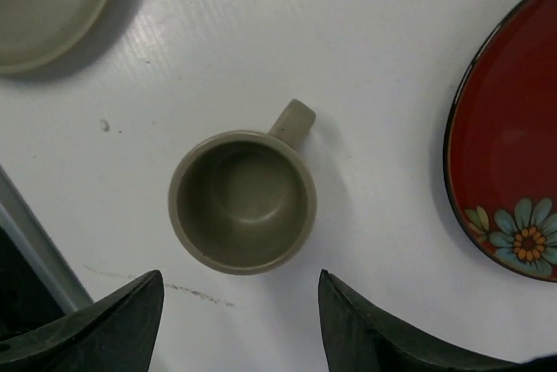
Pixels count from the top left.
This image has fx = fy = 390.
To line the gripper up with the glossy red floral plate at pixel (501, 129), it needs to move 5.2 in right.
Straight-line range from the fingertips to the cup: 3.2 in.
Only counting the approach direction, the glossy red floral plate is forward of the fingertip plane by 3.3 in.
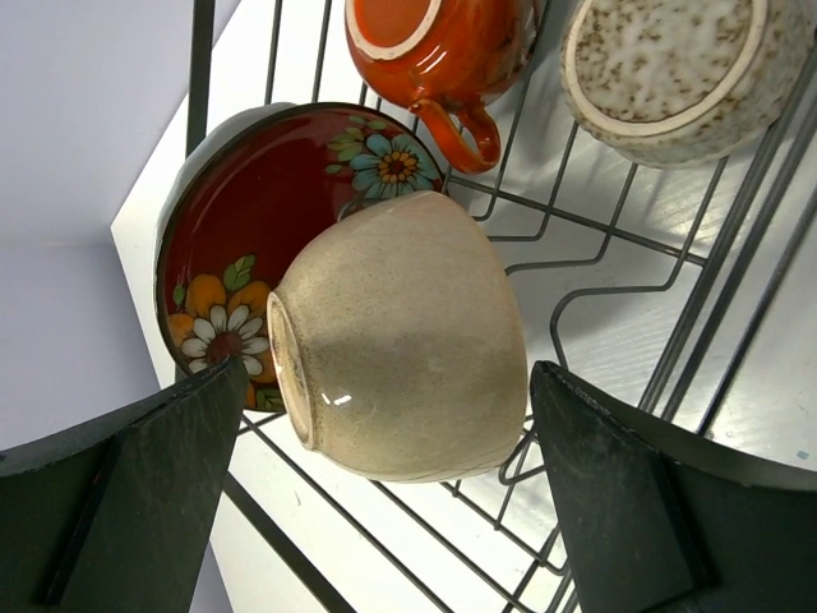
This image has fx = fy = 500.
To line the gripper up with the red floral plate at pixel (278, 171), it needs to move 2.0 in left.
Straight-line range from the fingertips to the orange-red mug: 5.0 in.
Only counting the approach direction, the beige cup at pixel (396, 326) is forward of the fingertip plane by 0.4 in.
